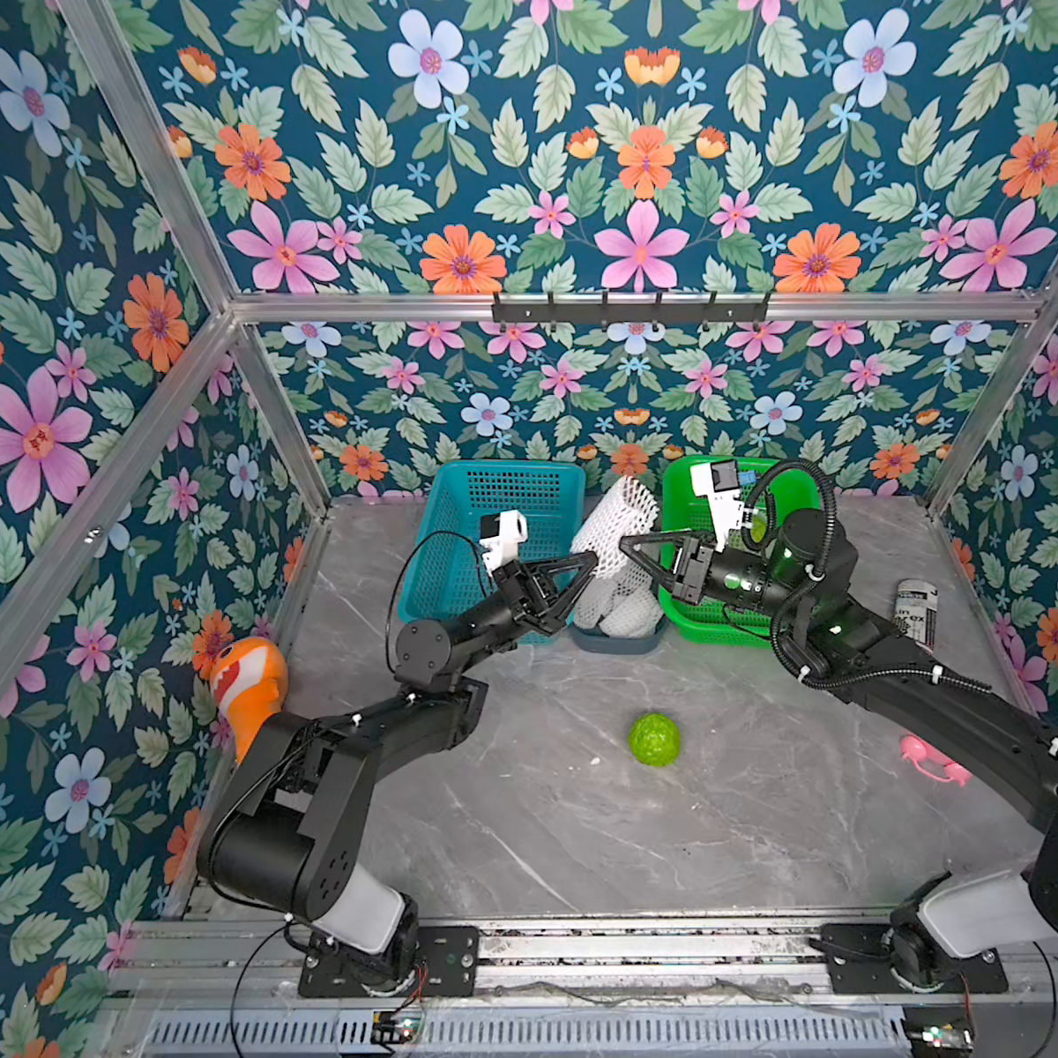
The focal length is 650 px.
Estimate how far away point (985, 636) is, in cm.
109.3
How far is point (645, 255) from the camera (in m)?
0.904
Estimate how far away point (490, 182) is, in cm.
82.6
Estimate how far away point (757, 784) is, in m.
0.889
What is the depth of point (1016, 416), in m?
1.046
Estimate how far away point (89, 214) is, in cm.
71.6
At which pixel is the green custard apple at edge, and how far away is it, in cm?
(656, 740), 87.0 cm
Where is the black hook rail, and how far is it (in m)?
(751, 310), 0.936 m
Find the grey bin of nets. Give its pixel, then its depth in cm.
(592, 642), 102.3 cm
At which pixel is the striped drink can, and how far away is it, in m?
(918, 599), 1.041 m
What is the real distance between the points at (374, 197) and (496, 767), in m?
0.779
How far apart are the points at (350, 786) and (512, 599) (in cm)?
24.7
